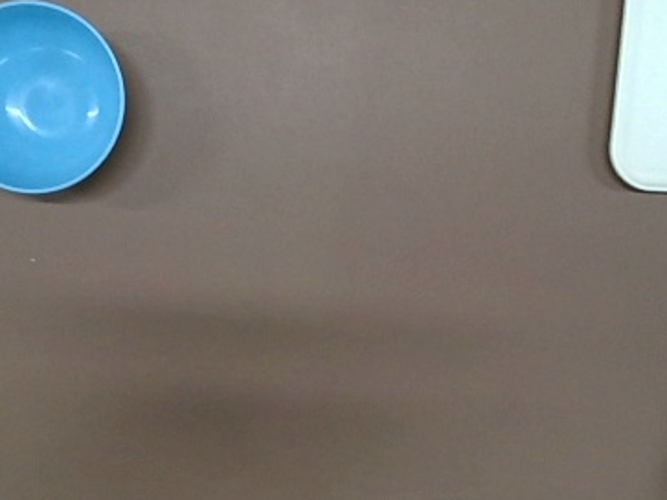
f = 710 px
Input: For this image, determine the depth of point (256, 96). (Unit: centimeters) Digits only.
Output: 54.7
Input: Looking at this photo, what's the depth of point (120, 289) in centimeters? Digits only.
Output: 55.6
Input: Please tell me the depth of point (454, 429) as seen from the camera. (Unit: centimeters) Digits only.
Output: 59.3
